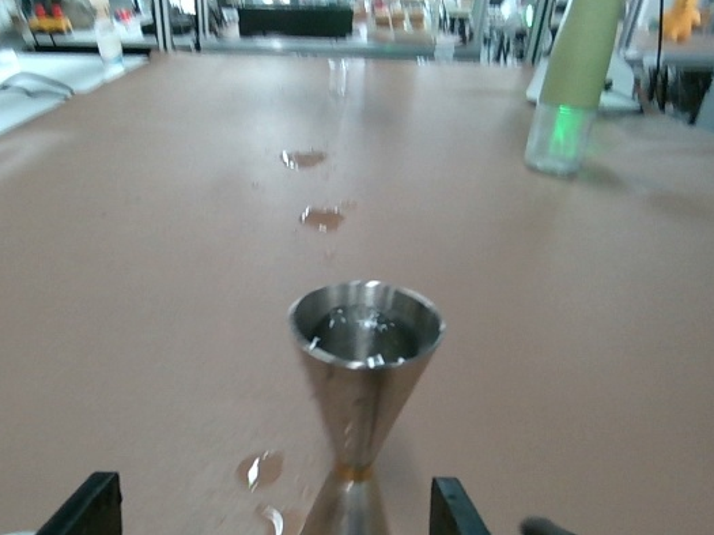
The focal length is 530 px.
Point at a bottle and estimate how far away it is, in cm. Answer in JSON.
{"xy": [566, 113], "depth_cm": 65.4}
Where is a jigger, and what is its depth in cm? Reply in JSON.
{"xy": [369, 336], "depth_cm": 17.8}
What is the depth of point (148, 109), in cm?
96.0
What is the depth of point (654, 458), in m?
0.277
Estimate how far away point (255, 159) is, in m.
0.711
